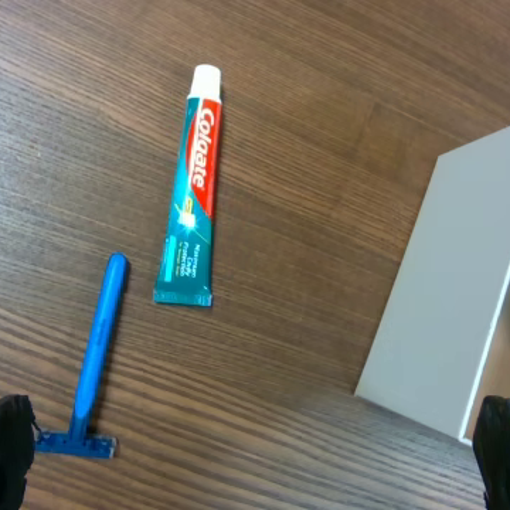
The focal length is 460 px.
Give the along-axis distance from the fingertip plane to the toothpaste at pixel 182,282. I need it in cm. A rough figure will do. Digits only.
16
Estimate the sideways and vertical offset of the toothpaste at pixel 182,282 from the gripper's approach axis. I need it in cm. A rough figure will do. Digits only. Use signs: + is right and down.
-4, 6
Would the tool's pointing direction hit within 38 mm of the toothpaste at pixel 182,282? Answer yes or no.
No.
